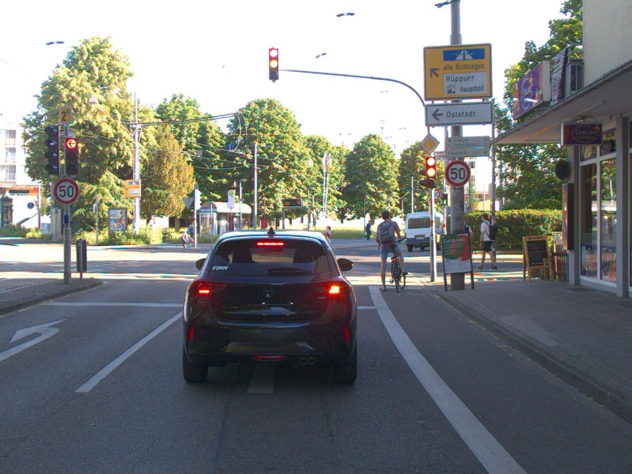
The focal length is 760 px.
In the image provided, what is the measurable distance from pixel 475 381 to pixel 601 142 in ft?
25.7

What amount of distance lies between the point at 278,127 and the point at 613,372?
6840 cm

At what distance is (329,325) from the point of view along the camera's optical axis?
6.86 metres

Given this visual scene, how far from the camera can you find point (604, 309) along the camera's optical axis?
1203cm

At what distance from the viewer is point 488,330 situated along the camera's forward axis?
11.1 metres

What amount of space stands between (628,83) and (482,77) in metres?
6.91

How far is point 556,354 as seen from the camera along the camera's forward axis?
848 centimetres

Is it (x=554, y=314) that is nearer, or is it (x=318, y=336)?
(x=318, y=336)

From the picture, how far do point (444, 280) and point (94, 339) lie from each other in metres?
12.4

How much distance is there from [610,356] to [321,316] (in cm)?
334

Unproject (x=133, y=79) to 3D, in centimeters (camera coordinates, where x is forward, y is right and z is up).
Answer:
(6119, -1482, 1216)

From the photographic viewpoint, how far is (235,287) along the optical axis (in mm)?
6956

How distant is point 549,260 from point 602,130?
4680 millimetres

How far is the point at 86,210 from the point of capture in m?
58.9

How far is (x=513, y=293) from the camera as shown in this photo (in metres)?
15.2

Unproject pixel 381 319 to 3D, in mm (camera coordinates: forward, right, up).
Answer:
(12312, 1061, -1280)

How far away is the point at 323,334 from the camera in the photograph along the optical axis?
691cm

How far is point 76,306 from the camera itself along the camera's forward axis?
546 inches

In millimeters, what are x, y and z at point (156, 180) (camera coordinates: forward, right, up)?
(63034, -13273, 4469)

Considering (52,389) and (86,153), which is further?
(86,153)

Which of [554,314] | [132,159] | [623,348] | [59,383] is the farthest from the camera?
[132,159]

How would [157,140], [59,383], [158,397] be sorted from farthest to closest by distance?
[157,140] > [59,383] > [158,397]
